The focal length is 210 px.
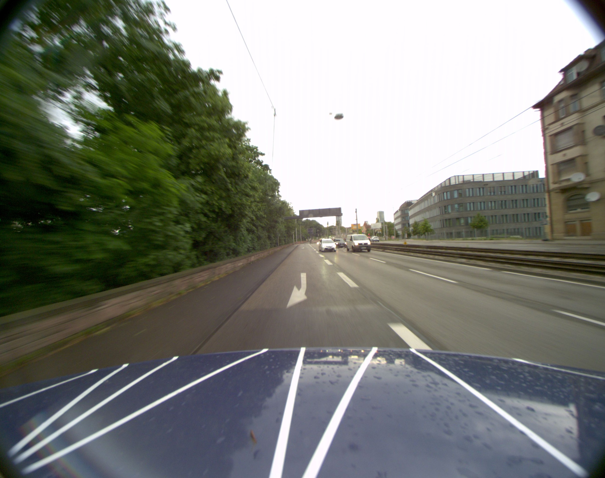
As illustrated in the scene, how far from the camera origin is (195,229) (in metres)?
9.80

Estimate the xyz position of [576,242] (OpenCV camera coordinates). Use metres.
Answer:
(26.58, 0.10, 20.67)

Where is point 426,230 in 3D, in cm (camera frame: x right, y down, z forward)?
(3030, -276, 5247)

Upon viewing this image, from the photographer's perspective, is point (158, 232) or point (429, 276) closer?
point (158, 232)

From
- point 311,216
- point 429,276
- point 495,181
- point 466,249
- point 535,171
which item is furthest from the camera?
point 535,171

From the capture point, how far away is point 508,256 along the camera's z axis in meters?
12.7

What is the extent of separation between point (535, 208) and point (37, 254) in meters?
81.5

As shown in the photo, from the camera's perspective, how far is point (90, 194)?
4375mm

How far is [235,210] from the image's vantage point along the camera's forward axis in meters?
11.1

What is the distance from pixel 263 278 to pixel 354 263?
662 centimetres

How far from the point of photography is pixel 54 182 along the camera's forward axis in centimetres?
363

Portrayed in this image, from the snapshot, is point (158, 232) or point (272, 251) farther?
point (272, 251)

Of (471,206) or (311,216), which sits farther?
(471,206)

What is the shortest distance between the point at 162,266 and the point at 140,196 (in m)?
2.33

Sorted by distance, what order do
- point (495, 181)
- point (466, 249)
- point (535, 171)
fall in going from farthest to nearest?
point (535, 171), point (495, 181), point (466, 249)

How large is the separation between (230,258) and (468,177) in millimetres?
68406

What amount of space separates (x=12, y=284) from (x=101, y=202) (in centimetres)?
205

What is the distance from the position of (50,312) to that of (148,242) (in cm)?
309

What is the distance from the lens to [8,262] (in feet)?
11.7

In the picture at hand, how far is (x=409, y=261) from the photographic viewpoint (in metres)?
13.8

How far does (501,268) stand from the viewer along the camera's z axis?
9.05 meters

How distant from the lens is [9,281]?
153 inches

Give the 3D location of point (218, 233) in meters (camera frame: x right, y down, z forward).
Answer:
(-4.33, -0.38, 10.84)
